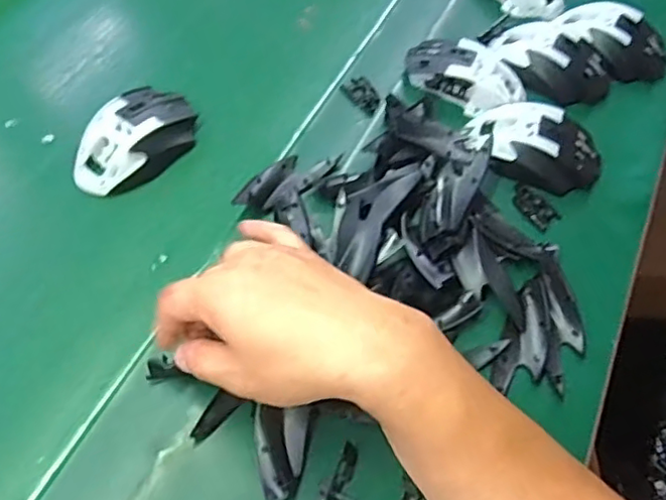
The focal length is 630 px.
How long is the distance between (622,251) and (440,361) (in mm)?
262

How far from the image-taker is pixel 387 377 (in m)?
0.32

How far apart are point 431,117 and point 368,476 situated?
1.015ft

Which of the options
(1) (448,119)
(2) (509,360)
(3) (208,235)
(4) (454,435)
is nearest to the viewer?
(4) (454,435)

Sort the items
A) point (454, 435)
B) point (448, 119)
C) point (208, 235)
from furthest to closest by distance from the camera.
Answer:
1. point (448, 119)
2. point (208, 235)
3. point (454, 435)

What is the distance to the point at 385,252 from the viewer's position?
1.526 ft

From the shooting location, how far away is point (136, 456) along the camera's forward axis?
41.0 cm

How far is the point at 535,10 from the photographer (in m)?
0.64

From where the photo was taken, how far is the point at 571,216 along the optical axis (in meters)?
0.53

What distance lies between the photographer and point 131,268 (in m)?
0.49

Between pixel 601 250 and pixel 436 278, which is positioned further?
pixel 601 250

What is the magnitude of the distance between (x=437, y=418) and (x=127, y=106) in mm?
368

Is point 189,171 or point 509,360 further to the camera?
point 189,171

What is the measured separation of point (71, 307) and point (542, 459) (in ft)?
1.12

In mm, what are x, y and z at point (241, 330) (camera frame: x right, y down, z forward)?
(-48, 42, 335)

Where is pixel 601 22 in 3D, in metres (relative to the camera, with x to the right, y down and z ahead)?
(0.267, -0.227, 0.612)

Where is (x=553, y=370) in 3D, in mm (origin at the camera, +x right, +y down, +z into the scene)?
(158, 85, 454)

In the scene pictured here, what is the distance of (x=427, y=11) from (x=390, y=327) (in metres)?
0.44

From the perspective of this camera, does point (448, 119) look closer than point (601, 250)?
No

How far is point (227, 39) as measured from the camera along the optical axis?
2.027 feet

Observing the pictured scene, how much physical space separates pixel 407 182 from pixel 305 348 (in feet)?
0.78

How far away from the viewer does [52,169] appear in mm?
528

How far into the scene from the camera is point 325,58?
1.998ft
